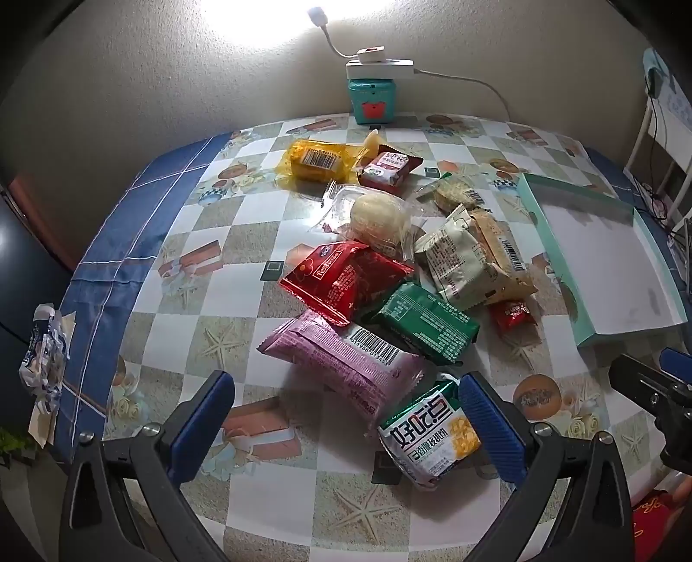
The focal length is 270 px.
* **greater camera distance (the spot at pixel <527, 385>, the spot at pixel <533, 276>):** The spot at pixel <533, 276>.
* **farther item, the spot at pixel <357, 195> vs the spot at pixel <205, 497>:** The spot at pixel <357, 195>.
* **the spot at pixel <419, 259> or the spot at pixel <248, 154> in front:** The spot at pixel <419, 259>.
